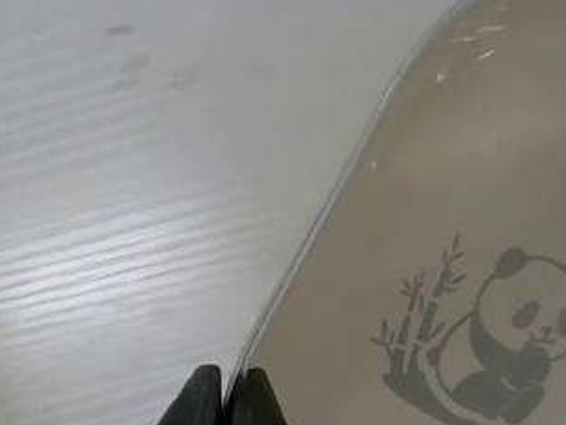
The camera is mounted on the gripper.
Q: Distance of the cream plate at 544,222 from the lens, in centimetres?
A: 19.3cm.
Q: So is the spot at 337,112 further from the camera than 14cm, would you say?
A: Yes.
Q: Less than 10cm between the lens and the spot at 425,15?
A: No.
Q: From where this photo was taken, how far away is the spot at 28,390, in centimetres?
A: 20.8cm.
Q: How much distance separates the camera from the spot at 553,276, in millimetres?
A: 194mm.
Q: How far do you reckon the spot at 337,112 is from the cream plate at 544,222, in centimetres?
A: 6.1cm.
